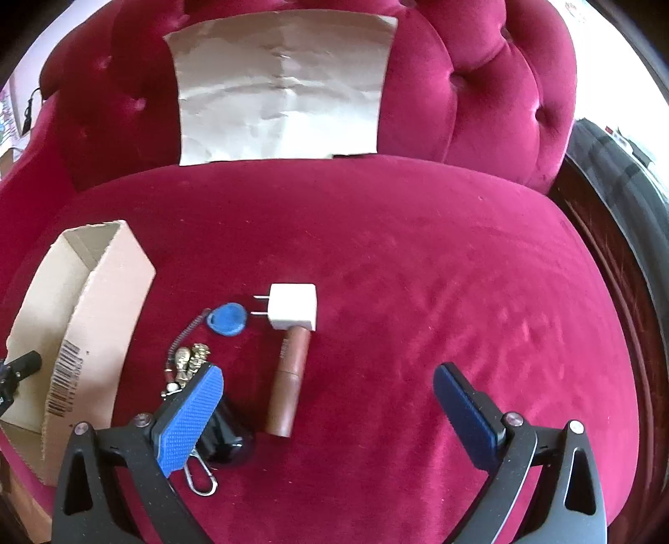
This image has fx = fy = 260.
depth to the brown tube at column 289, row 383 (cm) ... 15.1
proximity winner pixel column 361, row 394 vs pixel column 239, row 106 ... pixel column 361, row 394
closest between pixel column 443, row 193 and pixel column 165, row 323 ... pixel column 165, row 323
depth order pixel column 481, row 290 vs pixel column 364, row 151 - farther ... pixel column 364, row 151
